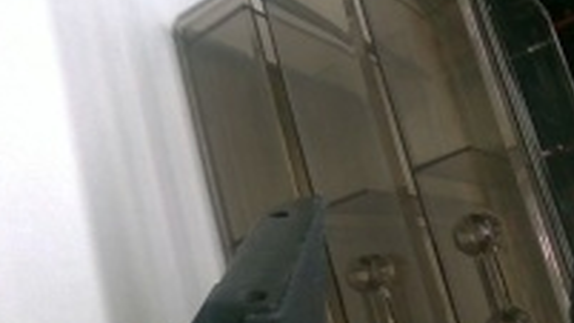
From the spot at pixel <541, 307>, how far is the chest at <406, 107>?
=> 6.3 centimetres
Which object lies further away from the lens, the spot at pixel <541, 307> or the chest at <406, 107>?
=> the chest at <406, 107>
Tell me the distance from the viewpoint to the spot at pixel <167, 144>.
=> 20.0 centimetres
